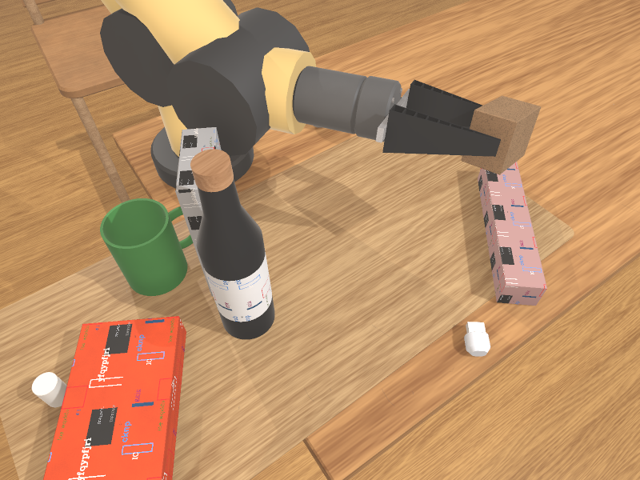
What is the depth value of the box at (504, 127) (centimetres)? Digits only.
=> 41.1
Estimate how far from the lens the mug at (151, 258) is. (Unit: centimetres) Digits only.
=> 50.5
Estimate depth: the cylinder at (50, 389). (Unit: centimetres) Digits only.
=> 45.1
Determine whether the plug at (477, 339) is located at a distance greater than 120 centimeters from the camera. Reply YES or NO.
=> NO
